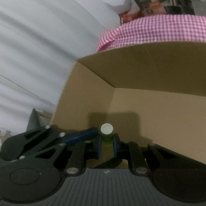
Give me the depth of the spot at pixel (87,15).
about 966 mm
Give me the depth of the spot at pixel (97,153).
about 86 mm
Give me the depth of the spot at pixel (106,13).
about 935 mm
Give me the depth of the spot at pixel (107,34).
about 265 mm
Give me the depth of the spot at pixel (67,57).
about 1034 mm
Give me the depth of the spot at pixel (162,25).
about 173 mm
